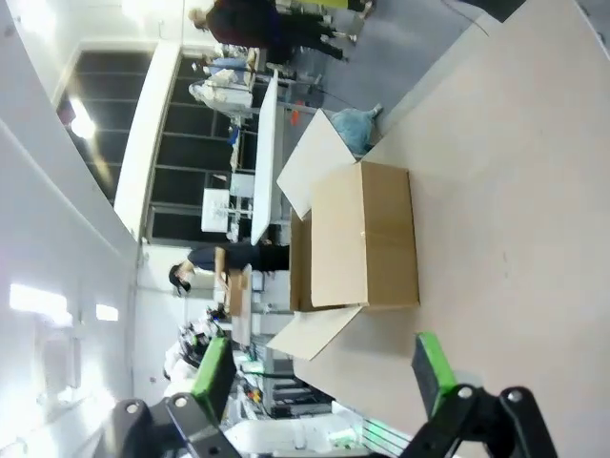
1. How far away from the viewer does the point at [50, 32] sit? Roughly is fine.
I'd say 10 feet.
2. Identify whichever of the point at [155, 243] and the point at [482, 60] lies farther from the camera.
The more distant is the point at [155, 243].
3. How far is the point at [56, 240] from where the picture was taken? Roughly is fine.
It's 8 feet away.
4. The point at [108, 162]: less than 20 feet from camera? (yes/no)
Yes.
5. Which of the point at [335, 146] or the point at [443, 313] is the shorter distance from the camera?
The nearer one is the point at [443, 313].
